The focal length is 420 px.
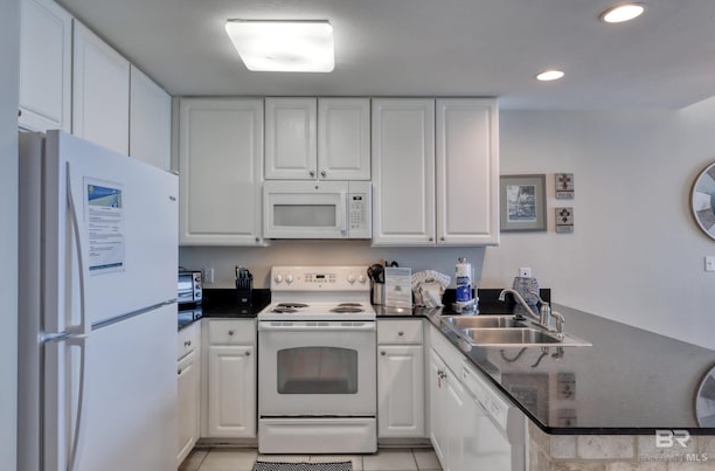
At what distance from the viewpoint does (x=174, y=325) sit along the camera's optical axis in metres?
1.89

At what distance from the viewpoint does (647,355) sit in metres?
1.59

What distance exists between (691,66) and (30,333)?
324 cm

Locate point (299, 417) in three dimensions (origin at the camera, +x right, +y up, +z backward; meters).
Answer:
(-0.35, -1.10, -2.54)

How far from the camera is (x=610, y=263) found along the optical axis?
10.3 ft

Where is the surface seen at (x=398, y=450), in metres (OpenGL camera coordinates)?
(0.26, -1.35, -2.64)

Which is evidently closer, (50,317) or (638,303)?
(50,317)

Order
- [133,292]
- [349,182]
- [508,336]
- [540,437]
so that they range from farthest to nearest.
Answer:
[349,182] → [508,336] → [133,292] → [540,437]

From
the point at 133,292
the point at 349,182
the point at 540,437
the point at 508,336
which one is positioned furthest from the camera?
the point at 349,182

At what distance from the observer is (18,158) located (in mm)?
1208

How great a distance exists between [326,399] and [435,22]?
83.1 inches

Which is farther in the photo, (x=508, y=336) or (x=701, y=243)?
(x=701, y=243)

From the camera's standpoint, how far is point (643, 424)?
3.32 ft

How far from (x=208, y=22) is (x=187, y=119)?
1.06 m

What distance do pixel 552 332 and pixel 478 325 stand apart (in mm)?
522

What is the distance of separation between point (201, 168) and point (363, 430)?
6.45ft

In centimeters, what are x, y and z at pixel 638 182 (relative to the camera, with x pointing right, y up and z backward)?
(210, 39, -313)

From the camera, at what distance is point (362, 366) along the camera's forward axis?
2560mm

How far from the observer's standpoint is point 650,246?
123 inches

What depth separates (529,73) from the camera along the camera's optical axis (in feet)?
7.94

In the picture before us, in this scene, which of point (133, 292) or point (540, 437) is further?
point (133, 292)

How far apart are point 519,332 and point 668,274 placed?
1.73 metres

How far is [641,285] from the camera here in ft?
10.3
